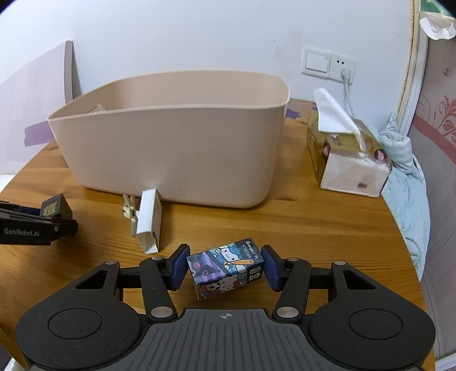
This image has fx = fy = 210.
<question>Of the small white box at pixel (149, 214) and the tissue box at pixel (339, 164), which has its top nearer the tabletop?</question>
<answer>the small white box</answer>
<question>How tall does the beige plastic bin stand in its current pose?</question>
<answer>11.9 cm</answer>
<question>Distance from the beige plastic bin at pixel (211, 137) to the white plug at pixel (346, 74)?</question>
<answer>58.6 cm</answer>
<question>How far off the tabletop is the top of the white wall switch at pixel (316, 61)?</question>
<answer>17.0 cm</answer>
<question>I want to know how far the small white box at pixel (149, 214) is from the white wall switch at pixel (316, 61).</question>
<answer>61.9 cm</answer>
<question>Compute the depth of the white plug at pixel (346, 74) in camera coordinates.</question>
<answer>48.0 cm</answer>
